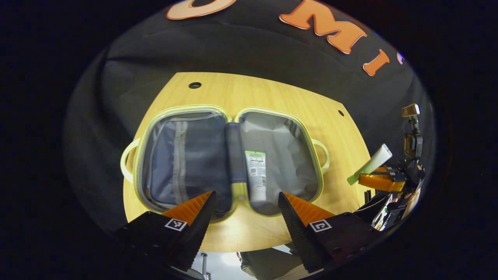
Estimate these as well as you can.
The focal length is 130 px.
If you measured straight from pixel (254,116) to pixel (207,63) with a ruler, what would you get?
38.7 cm
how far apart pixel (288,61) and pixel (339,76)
34.8 cm
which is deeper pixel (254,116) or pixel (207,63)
pixel (207,63)
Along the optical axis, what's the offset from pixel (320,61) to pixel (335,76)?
8.2 cm
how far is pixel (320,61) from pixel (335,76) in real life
17.3 cm
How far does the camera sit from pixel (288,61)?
42.4 cm
